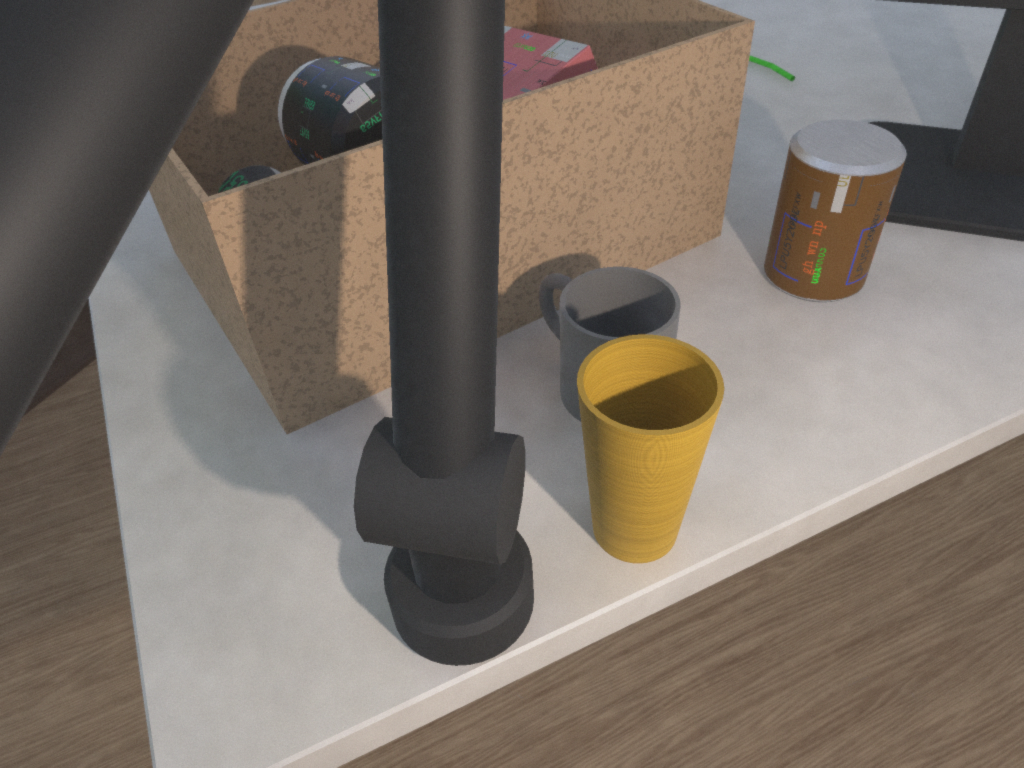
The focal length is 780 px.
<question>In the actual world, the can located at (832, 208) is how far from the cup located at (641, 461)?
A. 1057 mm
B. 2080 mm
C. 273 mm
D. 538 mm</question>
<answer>C</answer>
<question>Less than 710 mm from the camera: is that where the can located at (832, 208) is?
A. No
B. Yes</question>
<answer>B</answer>
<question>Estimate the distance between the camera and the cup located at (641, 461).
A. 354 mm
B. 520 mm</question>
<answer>A</answer>
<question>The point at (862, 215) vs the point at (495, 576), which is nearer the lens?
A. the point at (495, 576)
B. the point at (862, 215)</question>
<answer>A</answer>
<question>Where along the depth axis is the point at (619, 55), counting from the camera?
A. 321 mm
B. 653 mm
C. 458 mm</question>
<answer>B</answer>
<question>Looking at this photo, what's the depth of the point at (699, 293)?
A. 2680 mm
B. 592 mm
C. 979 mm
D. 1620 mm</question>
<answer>B</answer>
